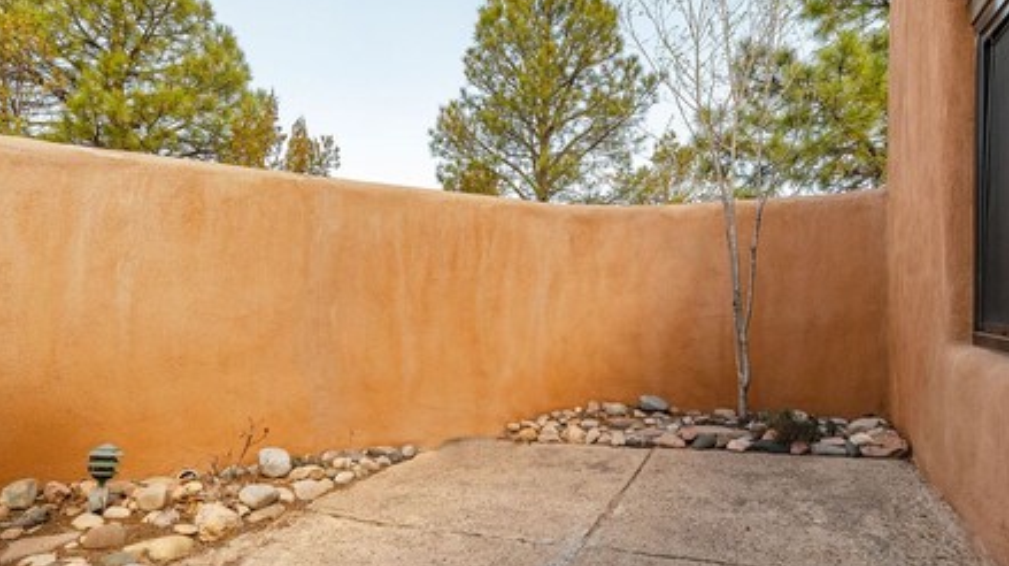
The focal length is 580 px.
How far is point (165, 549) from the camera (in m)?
2.182
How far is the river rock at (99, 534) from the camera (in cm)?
222.7
